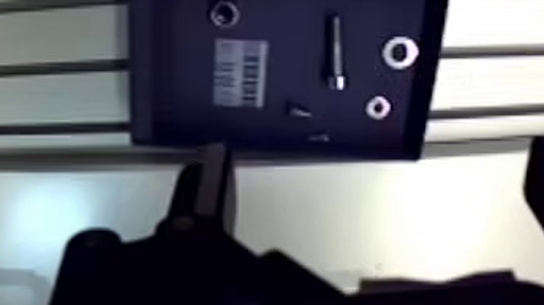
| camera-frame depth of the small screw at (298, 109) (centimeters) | 44 |
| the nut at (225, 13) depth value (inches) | 16 |
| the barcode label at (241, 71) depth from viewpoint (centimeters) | 43 |
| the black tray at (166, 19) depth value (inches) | 16 |
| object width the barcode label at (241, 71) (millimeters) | 37 |
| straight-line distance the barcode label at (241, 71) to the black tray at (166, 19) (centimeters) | 6 |
